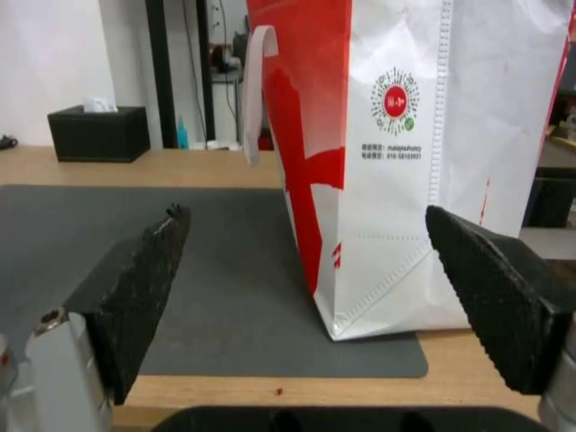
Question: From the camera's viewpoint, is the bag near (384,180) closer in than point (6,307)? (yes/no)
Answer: yes

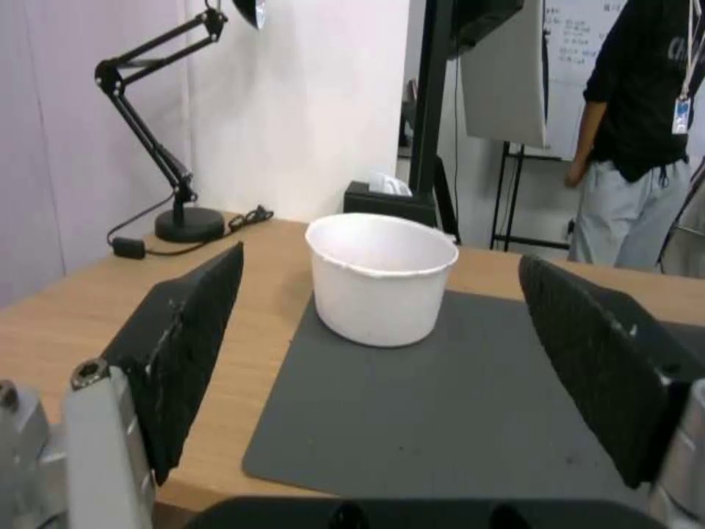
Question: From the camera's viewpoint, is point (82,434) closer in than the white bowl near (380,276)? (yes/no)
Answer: yes

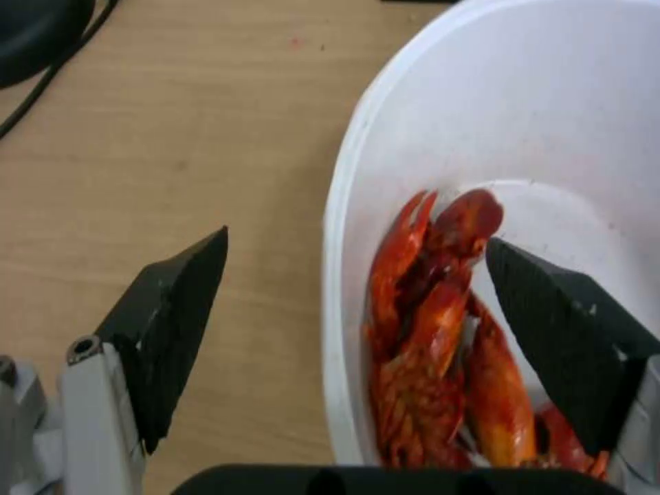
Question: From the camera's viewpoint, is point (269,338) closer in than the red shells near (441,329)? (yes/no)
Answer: no

